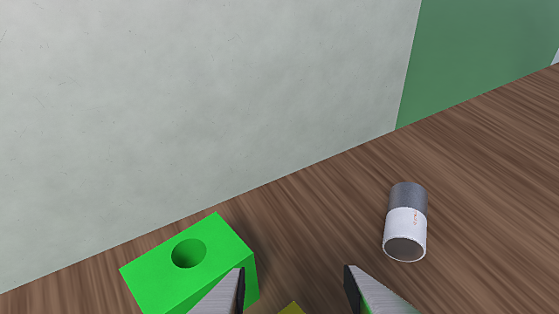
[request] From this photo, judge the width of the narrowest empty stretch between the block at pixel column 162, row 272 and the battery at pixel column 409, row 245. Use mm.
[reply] 104
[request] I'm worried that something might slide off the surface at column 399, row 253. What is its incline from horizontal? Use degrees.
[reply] 90
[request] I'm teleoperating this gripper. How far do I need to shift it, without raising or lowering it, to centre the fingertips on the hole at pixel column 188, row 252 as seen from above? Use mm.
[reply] 89
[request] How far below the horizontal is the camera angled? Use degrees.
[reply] 42
